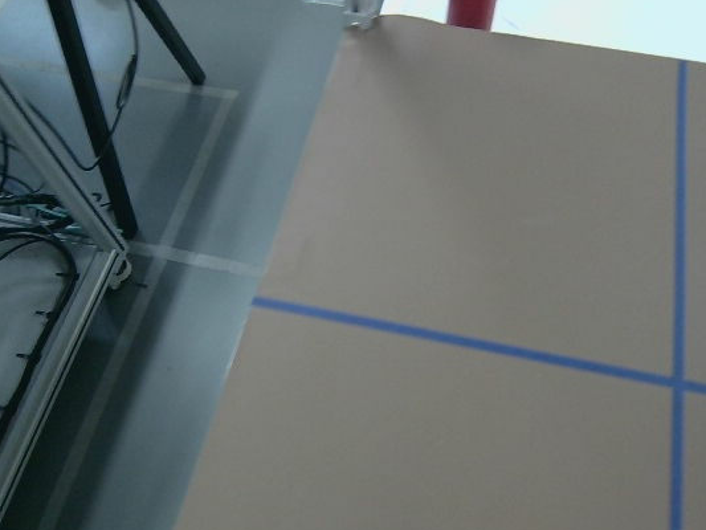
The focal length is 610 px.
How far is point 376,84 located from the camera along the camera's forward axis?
2.226ft

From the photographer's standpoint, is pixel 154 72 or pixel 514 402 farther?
pixel 154 72

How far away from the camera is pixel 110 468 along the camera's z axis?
54.25 inches

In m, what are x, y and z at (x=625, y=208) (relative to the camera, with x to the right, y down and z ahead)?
(0.270, -0.056, 0.599)

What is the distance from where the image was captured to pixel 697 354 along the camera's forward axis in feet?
1.742

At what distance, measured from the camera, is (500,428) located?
1.670ft

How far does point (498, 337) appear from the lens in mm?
546

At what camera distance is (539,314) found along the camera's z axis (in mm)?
554

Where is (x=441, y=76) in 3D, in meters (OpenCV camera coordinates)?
(0.098, -0.207, 0.680)

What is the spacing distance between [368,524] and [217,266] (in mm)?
1201

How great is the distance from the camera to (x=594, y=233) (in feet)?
1.930

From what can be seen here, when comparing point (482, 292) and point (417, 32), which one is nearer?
point (482, 292)

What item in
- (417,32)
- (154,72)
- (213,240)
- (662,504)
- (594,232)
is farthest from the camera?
(154,72)

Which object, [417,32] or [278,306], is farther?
[417,32]

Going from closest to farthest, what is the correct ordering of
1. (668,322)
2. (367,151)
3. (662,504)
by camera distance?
(662,504)
(668,322)
(367,151)

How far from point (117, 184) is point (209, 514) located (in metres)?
1.211

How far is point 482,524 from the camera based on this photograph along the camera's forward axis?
0.476 metres

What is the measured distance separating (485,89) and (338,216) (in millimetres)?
223

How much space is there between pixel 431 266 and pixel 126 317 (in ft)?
3.812

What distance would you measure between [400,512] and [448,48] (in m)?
0.495

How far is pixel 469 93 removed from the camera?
26.30 inches

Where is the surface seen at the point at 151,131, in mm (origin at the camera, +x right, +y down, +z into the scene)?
(-578, -382, 1810)

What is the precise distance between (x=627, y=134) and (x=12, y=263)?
136.3cm
